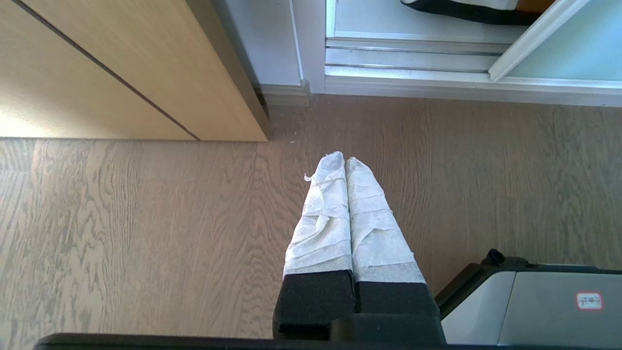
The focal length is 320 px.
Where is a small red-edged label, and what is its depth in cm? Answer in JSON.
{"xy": [588, 298], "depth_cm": 41.7}
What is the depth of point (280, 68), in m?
0.62
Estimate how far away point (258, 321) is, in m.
0.67
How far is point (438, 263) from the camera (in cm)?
68.1
